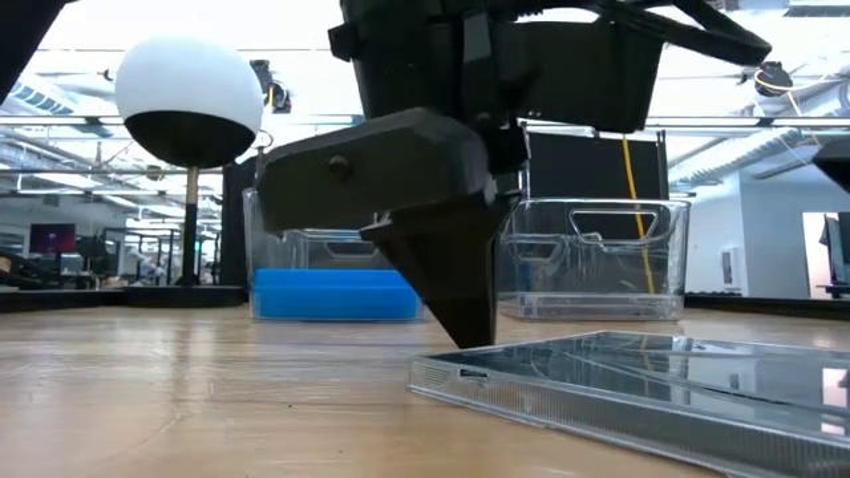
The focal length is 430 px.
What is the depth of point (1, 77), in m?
0.337
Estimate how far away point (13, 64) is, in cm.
33.5
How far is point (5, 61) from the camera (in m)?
0.331
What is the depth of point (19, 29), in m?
0.321
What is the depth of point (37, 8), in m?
0.318
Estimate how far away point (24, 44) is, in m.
0.330
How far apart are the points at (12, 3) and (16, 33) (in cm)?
2.3
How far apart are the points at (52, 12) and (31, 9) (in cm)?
1.2
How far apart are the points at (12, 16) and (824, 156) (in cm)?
52.6
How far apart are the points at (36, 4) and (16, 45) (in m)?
0.038
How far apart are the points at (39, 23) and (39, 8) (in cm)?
1.2
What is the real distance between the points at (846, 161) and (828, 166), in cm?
1.5
